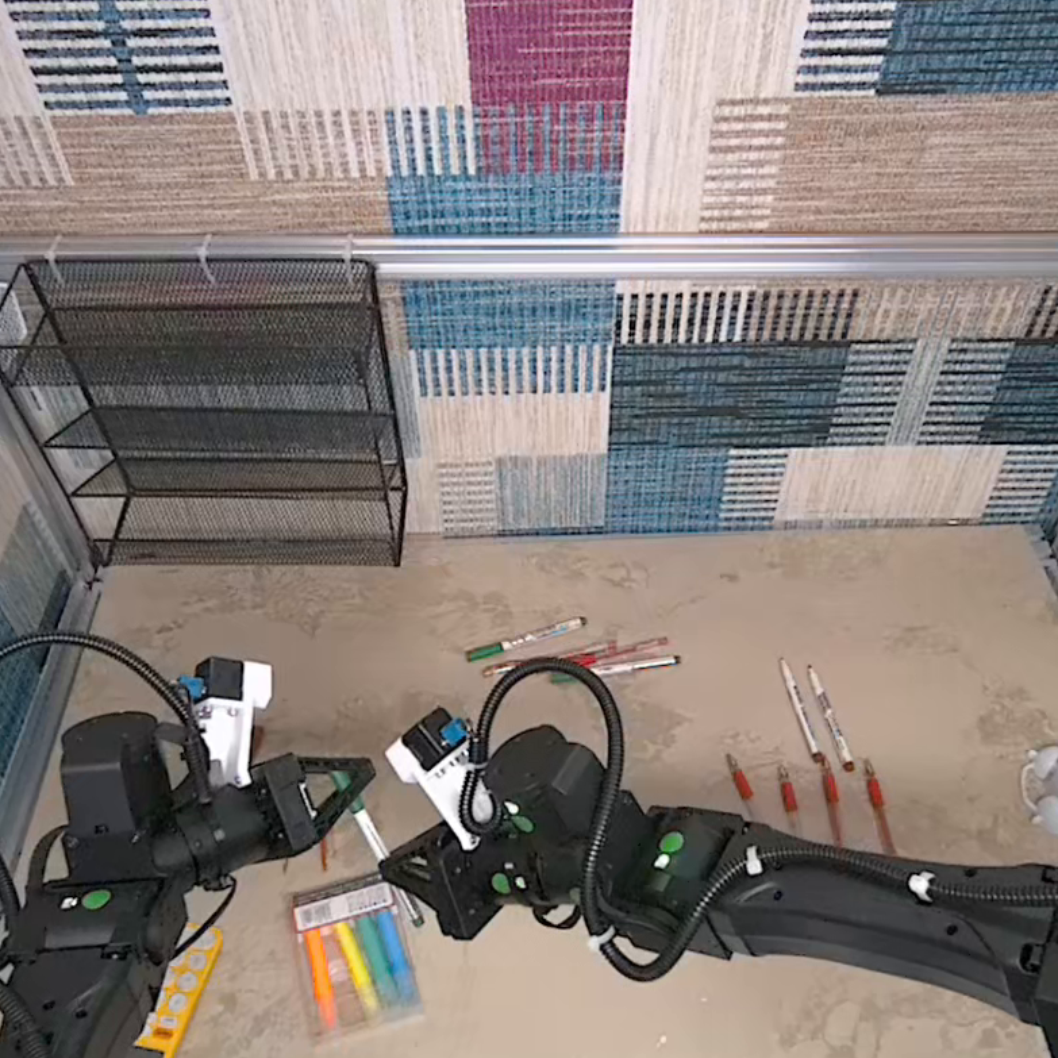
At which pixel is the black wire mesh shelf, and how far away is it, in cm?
(191, 412), 111.3 cm
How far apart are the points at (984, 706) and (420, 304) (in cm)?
71.4
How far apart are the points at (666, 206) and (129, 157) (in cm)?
47.8
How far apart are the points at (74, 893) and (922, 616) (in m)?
0.910
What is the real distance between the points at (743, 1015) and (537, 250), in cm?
72.2
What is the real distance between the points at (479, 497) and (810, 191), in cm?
48.6
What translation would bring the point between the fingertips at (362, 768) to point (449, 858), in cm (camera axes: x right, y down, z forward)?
7.5, 4.8, -10.0
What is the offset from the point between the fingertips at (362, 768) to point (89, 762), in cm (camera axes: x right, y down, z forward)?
-12.7, -2.6, -18.7
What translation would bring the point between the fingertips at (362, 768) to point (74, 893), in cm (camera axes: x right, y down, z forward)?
-13.2, 4.8, -19.5
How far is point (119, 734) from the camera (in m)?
0.628
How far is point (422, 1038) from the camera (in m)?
0.870
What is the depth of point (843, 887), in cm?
54.1
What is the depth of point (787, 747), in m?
1.040
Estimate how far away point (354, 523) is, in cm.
123.7
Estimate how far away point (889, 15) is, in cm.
81.3
